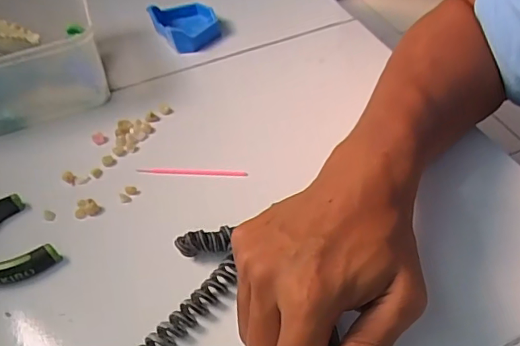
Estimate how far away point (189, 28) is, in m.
0.540
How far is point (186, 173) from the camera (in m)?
0.412
